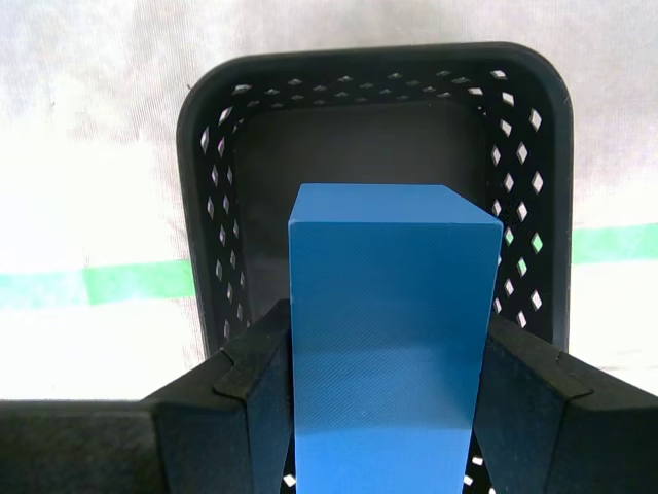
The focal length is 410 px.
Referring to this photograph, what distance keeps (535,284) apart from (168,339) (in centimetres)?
17.3

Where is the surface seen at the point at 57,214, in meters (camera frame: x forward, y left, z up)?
(0.188, 0.132, 0.017)

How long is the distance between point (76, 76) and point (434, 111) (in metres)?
0.16

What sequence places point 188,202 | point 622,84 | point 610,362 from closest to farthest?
1. point 188,202
2. point 622,84
3. point 610,362

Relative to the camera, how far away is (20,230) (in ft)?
0.62

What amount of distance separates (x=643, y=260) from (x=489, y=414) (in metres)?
0.19

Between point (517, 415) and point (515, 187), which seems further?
point (515, 187)

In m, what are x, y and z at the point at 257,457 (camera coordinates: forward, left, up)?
(0.063, 0.013, -0.033)

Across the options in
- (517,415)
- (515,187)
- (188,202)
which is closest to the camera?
(517,415)

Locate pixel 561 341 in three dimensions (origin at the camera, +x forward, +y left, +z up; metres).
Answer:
(0.155, -0.087, -0.035)

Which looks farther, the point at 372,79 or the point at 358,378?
the point at 372,79

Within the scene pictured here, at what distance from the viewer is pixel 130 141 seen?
185mm

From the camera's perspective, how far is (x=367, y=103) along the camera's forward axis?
0.18 metres

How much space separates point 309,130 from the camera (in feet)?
0.61

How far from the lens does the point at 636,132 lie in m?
0.20

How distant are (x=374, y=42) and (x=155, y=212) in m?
0.13

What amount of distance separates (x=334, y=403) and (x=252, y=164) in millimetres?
132

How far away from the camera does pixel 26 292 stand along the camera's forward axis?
0.635 feet

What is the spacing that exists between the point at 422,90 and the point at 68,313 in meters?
0.20

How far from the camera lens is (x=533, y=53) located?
135 millimetres

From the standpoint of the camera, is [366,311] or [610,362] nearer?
[366,311]

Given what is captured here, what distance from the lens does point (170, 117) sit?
0.18 meters

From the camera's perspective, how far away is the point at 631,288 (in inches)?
8.37
